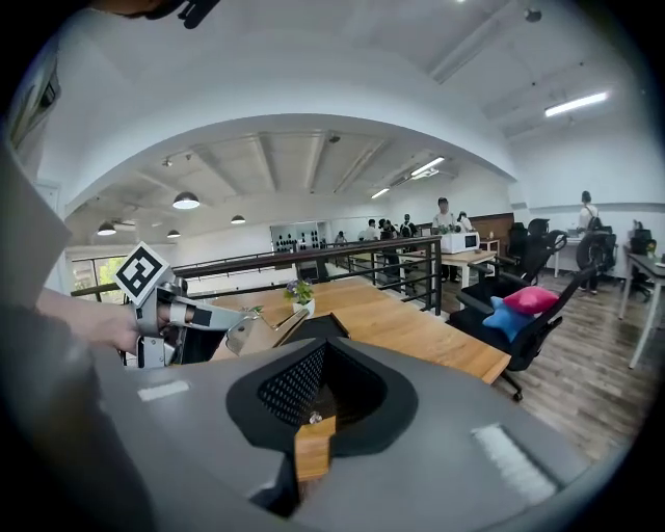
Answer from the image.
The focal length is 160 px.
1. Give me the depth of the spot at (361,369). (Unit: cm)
6.8 cm
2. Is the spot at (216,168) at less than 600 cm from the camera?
Yes
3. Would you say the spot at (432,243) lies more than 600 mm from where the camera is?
Yes
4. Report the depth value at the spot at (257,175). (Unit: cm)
405.1 cm
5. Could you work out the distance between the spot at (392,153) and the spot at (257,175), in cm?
383.5 cm
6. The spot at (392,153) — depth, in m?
3.546 m
